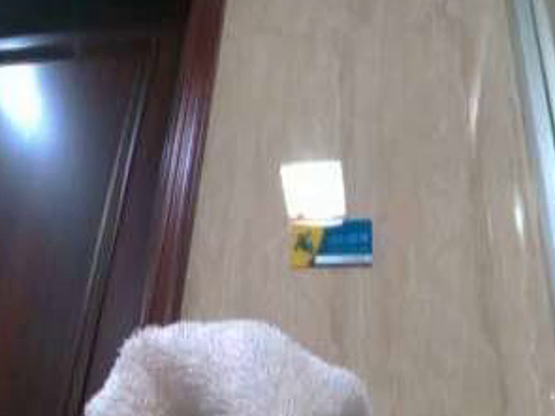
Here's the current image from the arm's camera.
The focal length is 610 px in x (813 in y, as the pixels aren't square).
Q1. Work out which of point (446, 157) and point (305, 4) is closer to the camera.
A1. point (446, 157)

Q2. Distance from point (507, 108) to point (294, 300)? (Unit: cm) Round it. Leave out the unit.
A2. 41

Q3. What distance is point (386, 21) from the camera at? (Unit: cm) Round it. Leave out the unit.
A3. 111

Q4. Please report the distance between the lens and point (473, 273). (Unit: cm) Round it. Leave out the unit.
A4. 85

